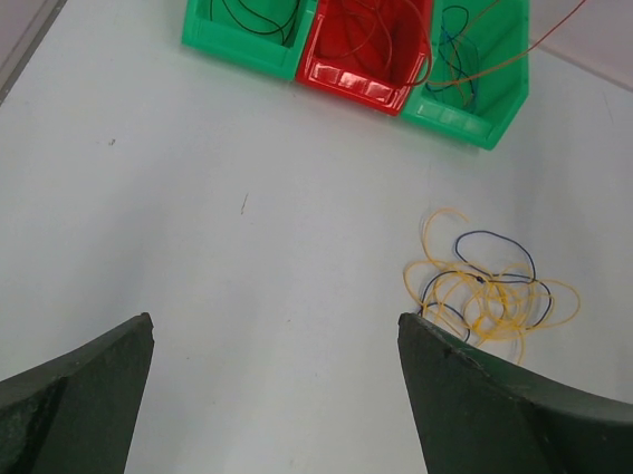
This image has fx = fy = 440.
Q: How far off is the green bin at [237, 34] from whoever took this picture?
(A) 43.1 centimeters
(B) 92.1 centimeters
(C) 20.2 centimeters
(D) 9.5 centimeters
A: (A) 43.1 centimeters
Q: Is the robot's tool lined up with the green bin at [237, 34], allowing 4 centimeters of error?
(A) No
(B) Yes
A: (A) No
